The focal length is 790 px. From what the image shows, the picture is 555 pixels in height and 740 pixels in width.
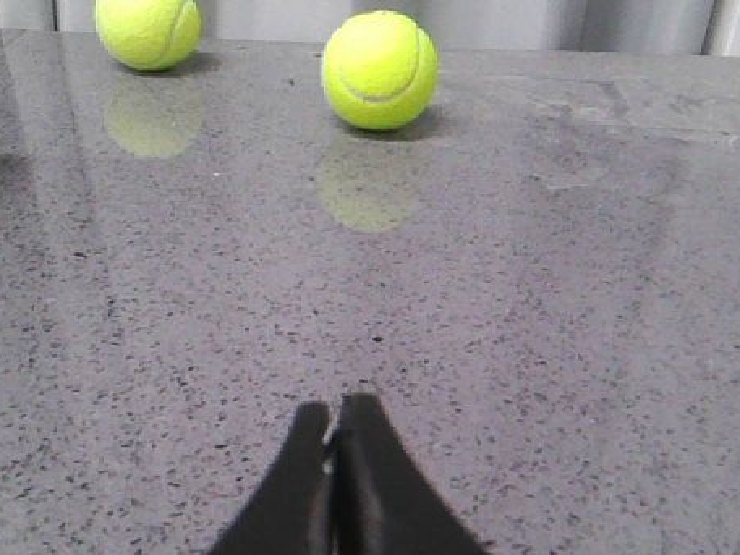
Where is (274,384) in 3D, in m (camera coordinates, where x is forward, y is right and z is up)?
(0.246, -0.030, -0.033)

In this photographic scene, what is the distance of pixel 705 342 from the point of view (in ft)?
0.91

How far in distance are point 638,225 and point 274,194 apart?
0.547 ft

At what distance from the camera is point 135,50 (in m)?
0.53

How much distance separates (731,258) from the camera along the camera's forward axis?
33.3 cm

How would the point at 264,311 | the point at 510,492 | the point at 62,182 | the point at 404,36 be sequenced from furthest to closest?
the point at 404,36, the point at 62,182, the point at 264,311, the point at 510,492

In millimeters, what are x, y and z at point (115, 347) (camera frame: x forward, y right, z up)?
(265, -85, -23)

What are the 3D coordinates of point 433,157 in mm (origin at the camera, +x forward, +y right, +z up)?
(421, 34, 64)

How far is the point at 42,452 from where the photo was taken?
22.0cm

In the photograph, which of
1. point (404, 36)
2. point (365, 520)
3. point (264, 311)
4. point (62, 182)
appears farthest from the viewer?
point (404, 36)

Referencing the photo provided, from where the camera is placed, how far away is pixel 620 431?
0.773 feet

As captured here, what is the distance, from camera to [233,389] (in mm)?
244

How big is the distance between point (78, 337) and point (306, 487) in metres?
0.20

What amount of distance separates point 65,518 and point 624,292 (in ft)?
0.68

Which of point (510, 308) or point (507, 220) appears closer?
point (510, 308)

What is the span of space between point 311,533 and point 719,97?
0.55 meters

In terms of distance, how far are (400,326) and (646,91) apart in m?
0.36

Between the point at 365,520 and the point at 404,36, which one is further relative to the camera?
the point at 404,36

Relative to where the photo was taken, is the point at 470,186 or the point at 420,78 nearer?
the point at 470,186

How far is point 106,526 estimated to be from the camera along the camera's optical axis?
19.8 centimetres

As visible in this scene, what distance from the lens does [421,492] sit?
88 mm

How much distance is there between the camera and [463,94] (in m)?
0.53

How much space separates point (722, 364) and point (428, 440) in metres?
0.11
